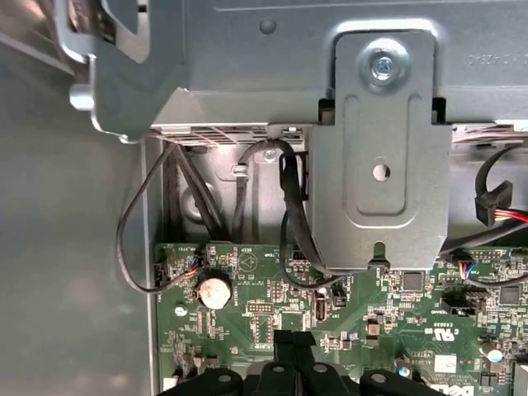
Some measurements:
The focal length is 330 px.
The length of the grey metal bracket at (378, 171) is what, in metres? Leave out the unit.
0.073
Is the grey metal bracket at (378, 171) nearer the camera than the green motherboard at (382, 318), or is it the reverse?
grey metal bracket
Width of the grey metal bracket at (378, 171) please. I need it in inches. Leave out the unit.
1.9
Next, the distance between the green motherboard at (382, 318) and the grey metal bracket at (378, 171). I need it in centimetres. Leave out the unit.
12.4
